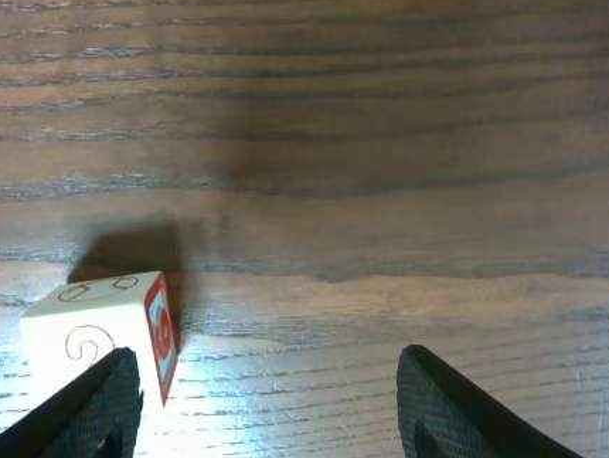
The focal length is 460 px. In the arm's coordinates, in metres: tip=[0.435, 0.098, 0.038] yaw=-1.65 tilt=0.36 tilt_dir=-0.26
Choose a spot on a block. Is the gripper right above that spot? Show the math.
Block: pixel (99, 315)
Spot straight below the gripper: (253, 314)
Error right in the image ≈ -0.039 m
Error up in the image ≈ 0.009 m
Image right, in the arm's axes = (cos(yaw), sin(yaw)) = (cos(-1.65), sin(-1.65)) = (-0.079, -0.997)
Image up, in the arm's axes = (-sin(yaw), cos(yaw)) = (0.997, -0.079)
Move = error right · image right + error up · image up = -0.039 · (-0.079, -0.997) + 0.009 · (0.997, -0.079) = (0.012, 0.038) m
New position = tip + move = (0.435, 0.098) + (0.012, 0.038) = (0.447, 0.136) m
Length of the move = √(0.012² + 0.038²) = 0.040 m
Lined up (within 0.02 m)? 0.040 ≥ 0.02, so no
